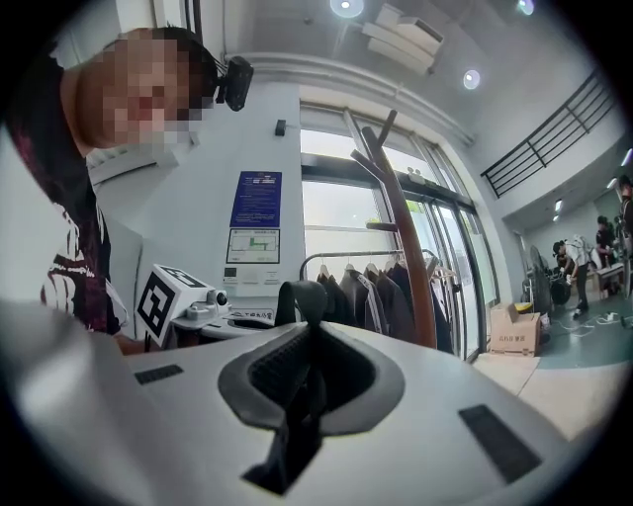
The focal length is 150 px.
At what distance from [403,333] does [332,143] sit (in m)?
2.295

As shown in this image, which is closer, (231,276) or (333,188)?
(231,276)

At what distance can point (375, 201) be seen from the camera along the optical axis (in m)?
1.594

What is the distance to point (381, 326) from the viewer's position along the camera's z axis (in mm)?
525

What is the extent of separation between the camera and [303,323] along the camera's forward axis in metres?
0.102

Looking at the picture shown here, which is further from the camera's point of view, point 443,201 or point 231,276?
point 443,201

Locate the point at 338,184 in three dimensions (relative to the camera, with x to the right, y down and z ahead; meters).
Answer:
(0.255, -0.738, 1.545)

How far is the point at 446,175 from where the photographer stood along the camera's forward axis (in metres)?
2.444

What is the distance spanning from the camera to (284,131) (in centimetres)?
110.5

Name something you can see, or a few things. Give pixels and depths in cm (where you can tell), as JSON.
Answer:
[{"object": "strap", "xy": [299, 296]}, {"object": "leaning rack pole", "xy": [408, 255], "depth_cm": 23.5}]

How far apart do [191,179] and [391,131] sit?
375.2 centimetres

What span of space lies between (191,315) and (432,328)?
334mm

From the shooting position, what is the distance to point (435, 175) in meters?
2.242

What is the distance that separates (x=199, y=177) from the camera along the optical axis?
87.2cm

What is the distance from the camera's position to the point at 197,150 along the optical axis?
0.944 metres

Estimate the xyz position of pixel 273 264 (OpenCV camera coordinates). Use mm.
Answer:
(-227, 70, 790)

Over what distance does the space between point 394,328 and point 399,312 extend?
75mm

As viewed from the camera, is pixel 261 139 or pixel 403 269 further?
pixel 261 139
